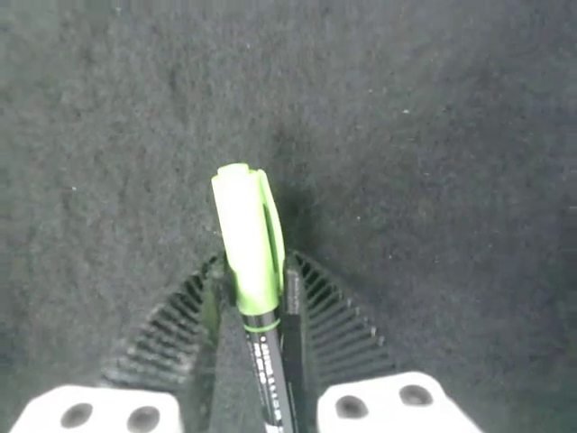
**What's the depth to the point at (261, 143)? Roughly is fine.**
Approximately 13 centimetres.

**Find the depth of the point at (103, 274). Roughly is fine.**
Approximately 14 centimetres.

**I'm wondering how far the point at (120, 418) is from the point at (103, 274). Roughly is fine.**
Approximately 8 centimetres.

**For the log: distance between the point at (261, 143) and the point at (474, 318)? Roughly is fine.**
Approximately 9 centimetres.

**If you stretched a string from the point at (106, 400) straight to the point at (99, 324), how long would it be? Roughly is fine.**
Approximately 7 centimetres.

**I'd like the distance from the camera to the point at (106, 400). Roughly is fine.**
Approximately 7 centimetres.

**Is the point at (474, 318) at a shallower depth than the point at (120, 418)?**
No.

